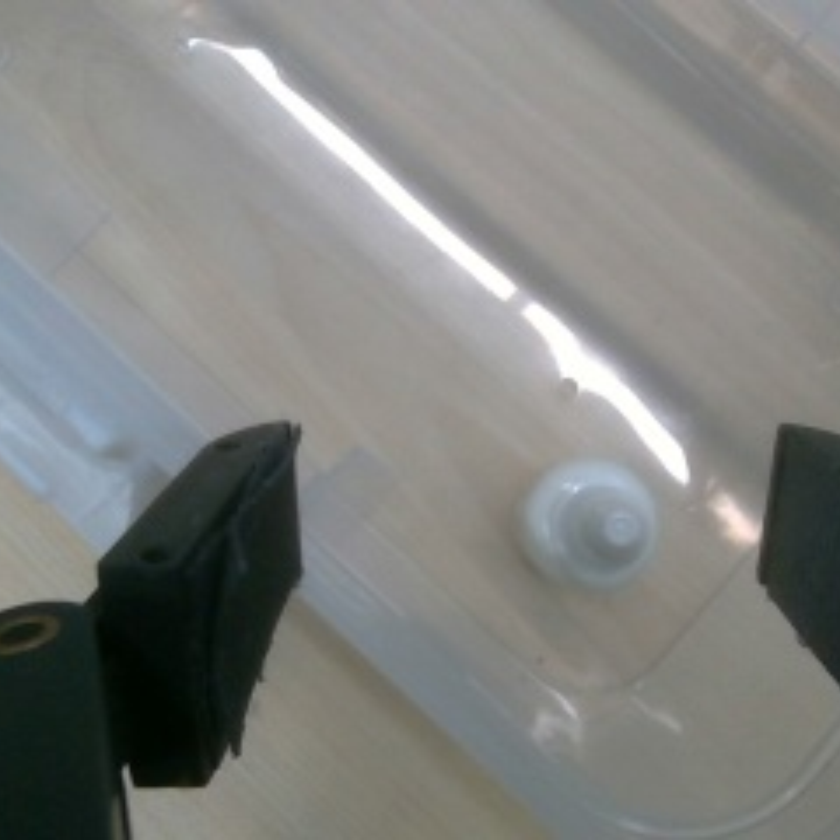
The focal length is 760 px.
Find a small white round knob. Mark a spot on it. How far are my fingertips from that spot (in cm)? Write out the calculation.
Where the fingertips would meet: at (520, 463), depth ≈ 11.2 cm
Small white round knob: at (589, 512), depth ≈ 22.5 cm
Ahead = object depth - fingertip depth = 22.5 - 11.2 = 11.3 cm
Right of the fingertips ≈ 2.9 cm
Down from the fingertips ≈ 2.1 cm
Distance = √(ahead² + right² + down²) = √(11.3² + 2.9² + 2.1²) = 11.9 cm
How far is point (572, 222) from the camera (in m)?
0.235
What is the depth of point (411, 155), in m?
0.238
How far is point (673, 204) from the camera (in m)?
0.236
